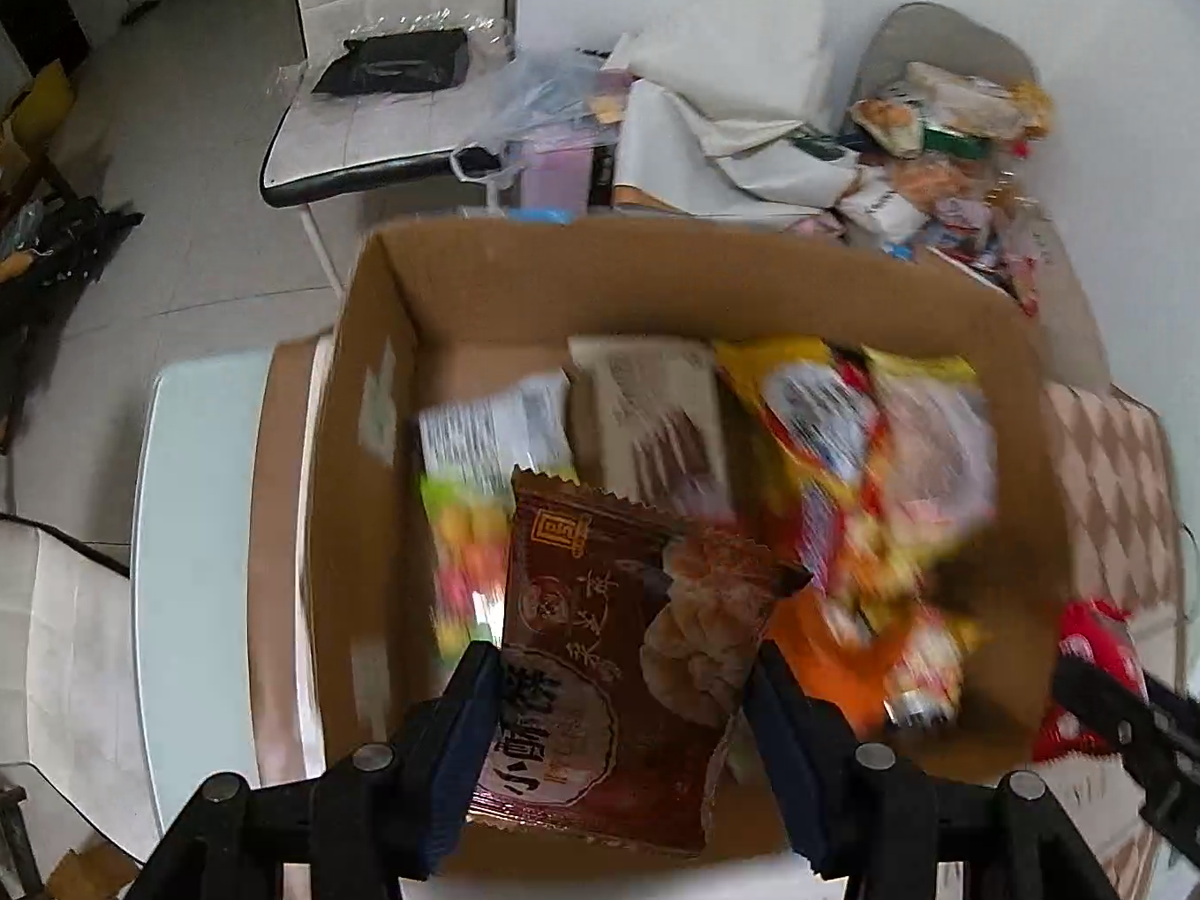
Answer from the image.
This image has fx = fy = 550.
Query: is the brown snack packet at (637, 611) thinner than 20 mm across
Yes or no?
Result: no
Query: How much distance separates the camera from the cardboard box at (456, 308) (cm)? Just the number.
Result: 24
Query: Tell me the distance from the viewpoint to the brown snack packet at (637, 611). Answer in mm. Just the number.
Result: 98
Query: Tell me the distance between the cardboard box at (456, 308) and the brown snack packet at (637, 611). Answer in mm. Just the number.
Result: 196
